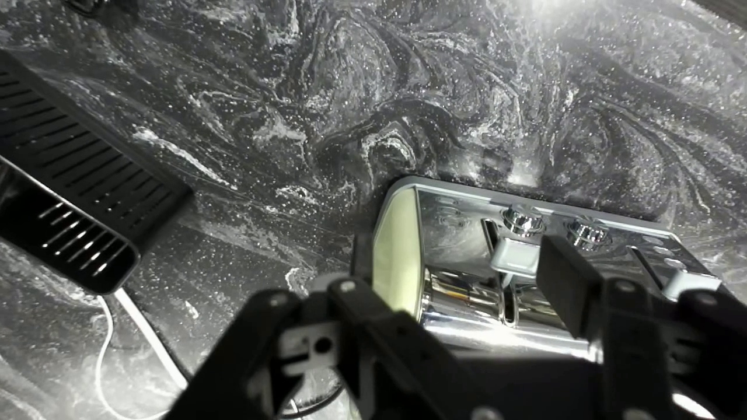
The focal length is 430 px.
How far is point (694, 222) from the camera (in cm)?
41.4
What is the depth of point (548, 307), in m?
0.278
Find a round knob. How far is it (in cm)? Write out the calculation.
Location: (522, 216)
Endpoints: (503, 219), (541, 219)
Size in the image = 541 - 503 = 38 px
Actual size ≈ 3.0 cm
Depth = focal length · actual size / size in the image = 430 · 3.0 / 38 = 33.9 cm
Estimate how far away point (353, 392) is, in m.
0.109
